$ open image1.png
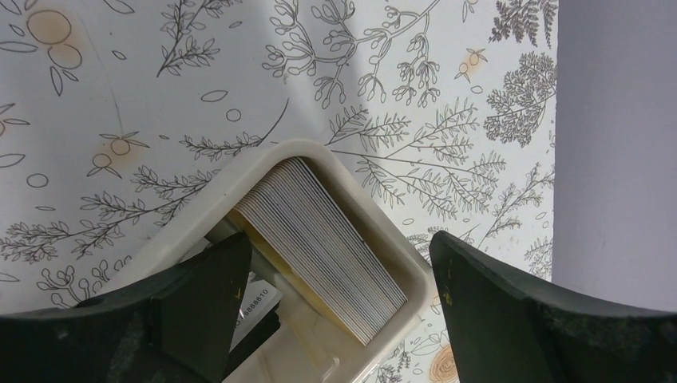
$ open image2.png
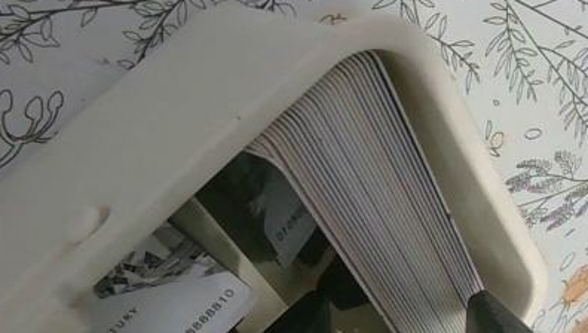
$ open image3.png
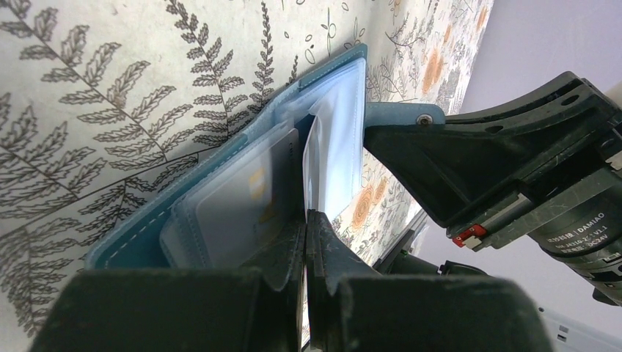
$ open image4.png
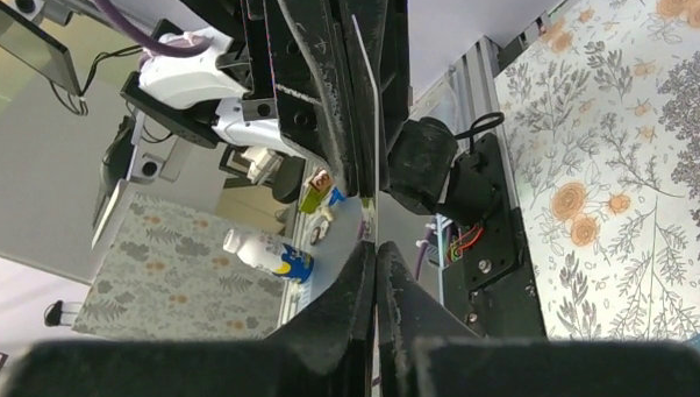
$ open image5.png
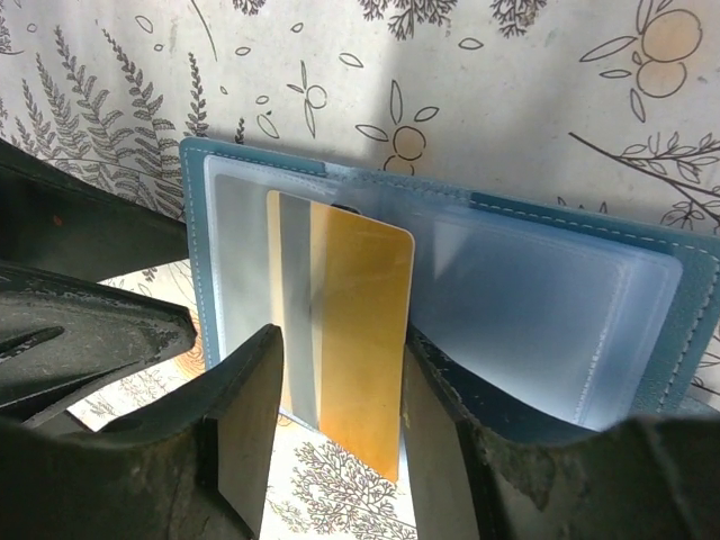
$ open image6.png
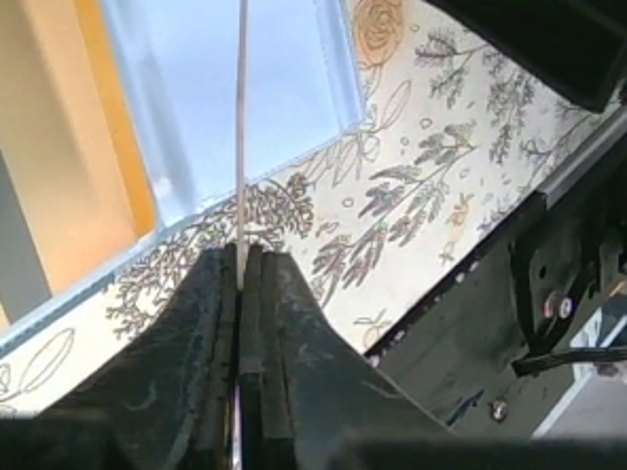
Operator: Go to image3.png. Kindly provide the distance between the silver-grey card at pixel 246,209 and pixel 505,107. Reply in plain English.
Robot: About 16.1 cm apart.
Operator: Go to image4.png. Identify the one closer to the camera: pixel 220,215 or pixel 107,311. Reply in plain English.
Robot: Pixel 107,311 is nearer the lens.
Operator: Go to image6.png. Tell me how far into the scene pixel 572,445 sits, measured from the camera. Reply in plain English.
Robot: The depth is 3.4 cm.
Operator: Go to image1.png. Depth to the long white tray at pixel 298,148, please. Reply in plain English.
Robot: It's 11.8 cm away.
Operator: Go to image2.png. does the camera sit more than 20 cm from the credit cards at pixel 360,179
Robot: Nope.
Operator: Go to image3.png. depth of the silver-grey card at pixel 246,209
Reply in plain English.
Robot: I'd say 12.0 cm.
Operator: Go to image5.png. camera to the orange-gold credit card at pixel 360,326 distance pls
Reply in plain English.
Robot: Close to 14.7 cm.
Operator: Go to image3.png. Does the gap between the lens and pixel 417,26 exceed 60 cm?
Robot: Nope.
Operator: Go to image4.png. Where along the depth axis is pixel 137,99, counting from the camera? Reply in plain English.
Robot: Maybe 51.5 cm.
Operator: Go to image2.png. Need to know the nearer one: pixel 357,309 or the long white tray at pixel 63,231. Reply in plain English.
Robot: The long white tray at pixel 63,231 is the nearer one.
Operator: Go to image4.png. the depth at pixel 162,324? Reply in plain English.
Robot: The depth is 211.1 cm.
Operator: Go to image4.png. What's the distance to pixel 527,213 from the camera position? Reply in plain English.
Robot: 51.3 cm or so.
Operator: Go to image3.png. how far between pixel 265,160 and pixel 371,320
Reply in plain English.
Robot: Estimated: 9.7 cm.
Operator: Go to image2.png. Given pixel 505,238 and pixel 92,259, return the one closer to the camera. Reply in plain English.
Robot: It looks like pixel 92,259 is nearer.
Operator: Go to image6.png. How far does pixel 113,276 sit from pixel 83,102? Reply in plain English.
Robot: Around 5.3 cm.
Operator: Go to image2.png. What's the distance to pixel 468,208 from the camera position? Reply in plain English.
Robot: Close to 13.4 cm.
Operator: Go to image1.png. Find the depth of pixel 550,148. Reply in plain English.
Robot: Maybe 24.8 cm.
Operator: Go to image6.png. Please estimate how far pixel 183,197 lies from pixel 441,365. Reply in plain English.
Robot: I get 17.5 cm.
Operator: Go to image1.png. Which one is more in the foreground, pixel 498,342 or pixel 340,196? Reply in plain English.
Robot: Pixel 498,342, it seems.
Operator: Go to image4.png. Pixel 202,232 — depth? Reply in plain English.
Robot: Pixel 202,232 sits about 237.3 cm away.
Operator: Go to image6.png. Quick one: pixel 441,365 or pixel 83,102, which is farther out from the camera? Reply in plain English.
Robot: The farther one is pixel 441,365.
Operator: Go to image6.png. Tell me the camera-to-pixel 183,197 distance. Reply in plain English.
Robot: Close to 24.6 cm.
